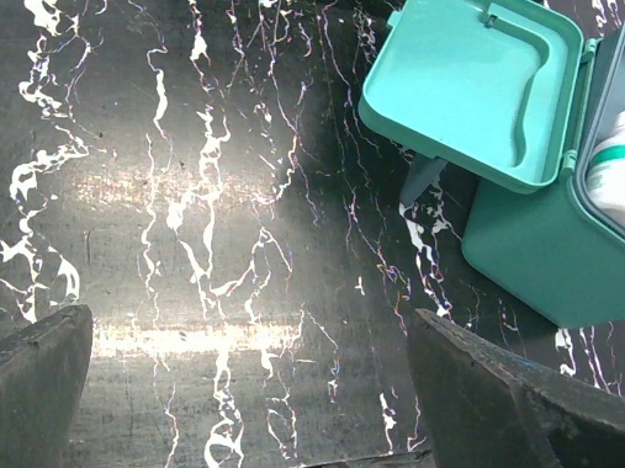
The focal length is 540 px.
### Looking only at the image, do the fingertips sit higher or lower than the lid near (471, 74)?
lower

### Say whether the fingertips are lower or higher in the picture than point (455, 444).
higher

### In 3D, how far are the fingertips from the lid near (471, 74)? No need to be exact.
0.41 meters

